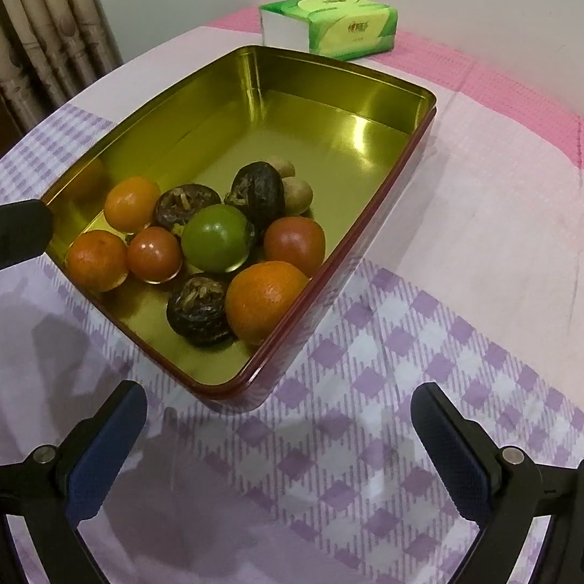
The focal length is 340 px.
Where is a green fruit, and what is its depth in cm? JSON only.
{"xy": [220, 240], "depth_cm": 15.8}
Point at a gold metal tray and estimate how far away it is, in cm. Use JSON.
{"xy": [330, 107], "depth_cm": 25.2}
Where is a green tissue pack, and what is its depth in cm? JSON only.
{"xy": [330, 26], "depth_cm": 25.8}
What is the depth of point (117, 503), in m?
0.13
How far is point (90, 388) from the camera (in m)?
0.16
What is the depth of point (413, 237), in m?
0.19
